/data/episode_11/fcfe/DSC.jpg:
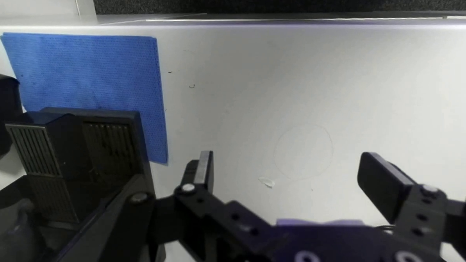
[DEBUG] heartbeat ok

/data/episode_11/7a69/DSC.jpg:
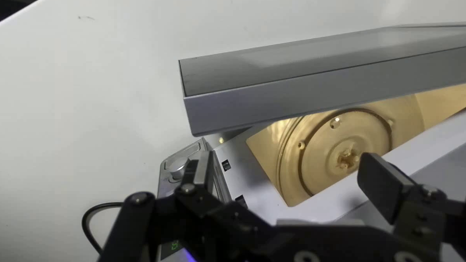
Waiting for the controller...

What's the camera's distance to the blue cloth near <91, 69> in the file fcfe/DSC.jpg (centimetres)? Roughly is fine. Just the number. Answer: 40
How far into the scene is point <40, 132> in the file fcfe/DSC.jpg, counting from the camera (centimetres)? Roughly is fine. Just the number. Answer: 37
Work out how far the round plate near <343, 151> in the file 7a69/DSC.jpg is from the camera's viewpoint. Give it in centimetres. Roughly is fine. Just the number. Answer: 46
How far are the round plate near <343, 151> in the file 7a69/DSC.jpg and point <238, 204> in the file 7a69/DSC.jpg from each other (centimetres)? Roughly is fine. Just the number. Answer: 40
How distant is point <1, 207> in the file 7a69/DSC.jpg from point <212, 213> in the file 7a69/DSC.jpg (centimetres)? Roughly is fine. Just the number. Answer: 48
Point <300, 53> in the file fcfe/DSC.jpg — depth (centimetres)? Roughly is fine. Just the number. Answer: 33
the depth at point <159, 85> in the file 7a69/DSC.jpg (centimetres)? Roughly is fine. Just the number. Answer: 40
